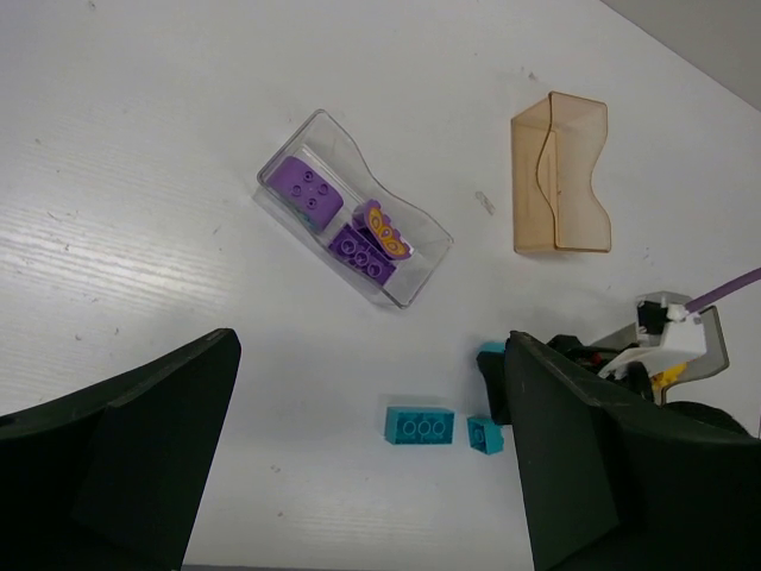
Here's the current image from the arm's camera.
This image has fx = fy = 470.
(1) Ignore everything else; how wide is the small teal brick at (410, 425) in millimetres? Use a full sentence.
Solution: The small teal brick at (410, 425) is roughly 36 mm across.
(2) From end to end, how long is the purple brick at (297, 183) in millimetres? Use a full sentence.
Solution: The maximum extent of the purple brick at (297, 183) is roughly 59 mm.
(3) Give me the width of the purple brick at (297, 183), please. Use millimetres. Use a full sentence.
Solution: From the image, the width of the purple brick at (297, 183) is estimated at 35 mm.
